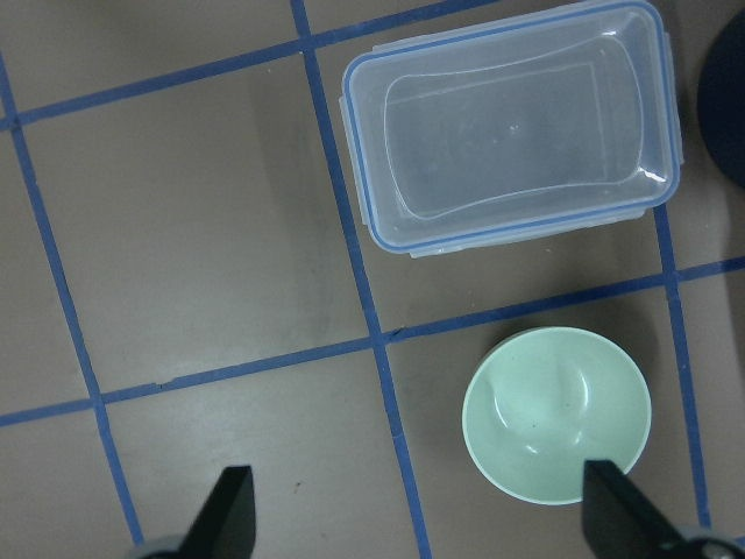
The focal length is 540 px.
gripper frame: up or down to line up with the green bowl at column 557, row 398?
down
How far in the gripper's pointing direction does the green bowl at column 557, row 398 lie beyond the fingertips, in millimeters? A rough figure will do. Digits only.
278
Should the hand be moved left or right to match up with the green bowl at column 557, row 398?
right
